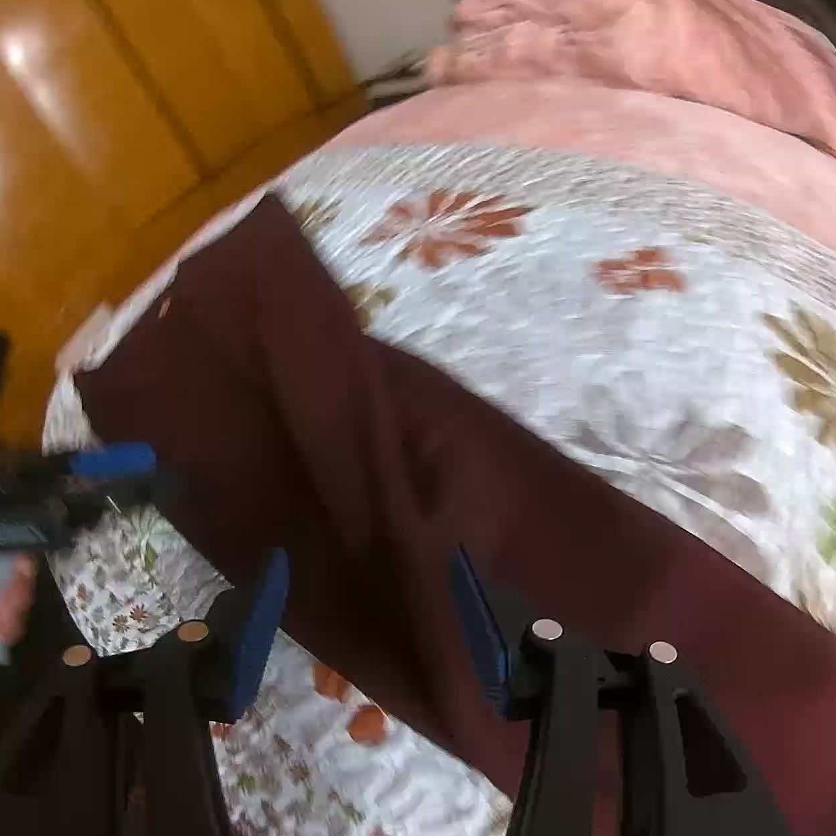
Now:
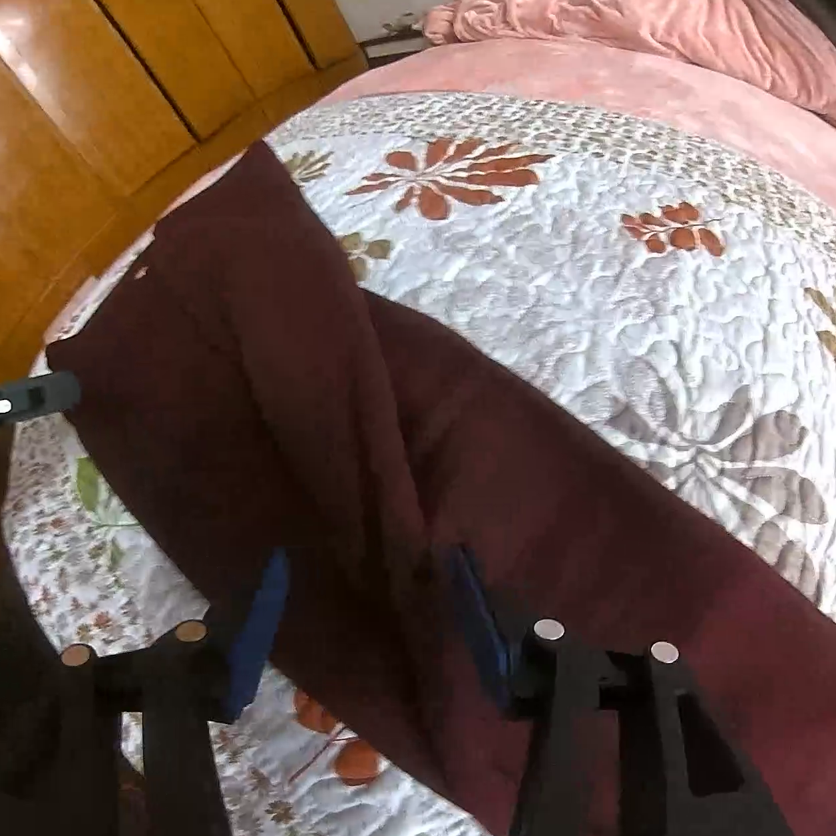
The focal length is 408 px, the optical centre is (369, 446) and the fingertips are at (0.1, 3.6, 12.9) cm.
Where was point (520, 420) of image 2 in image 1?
[502, 440]
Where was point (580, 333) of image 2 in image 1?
[555, 367]
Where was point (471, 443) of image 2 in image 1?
[461, 461]
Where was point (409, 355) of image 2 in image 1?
[409, 390]
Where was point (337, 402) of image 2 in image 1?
[353, 427]
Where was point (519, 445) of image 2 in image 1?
[501, 459]
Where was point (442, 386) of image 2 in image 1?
[437, 415]
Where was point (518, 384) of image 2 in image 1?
[502, 413]
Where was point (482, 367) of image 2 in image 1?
[471, 400]
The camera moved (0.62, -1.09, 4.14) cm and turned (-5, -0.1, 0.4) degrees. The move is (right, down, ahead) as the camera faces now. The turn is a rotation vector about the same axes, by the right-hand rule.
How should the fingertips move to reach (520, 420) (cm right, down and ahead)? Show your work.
Match in image 1: (502, 440)
Lens distortion: too large to triangulate
Estimated depth: about 16.0 cm
Right of the camera: about 6.3 cm
Down from the camera: about -1.1 cm
From the fingertips = (right, down, depth) - fingertips = (6.3, -1.1, 16.0) - (0.1, 3.6, 12.9) = (6.2, -4.7, 3.1) cm
Would closing now pinch that exact spot? no
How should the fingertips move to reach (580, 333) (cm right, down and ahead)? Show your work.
Match in image 1: (555, 367)
Lens distortion: too large to triangulate
Estimated depth: about 18.1 cm
Right of the camera: about 10.7 cm
Down from the camera: about -5.7 cm
From the fingertips = (right, down, depth) - fingertips = (10.7, -5.7, 18.1) - (0.1, 3.6, 12.9) = (10.6, -9.3, 5.2) cm
Would closing now pinch that exact spot? no
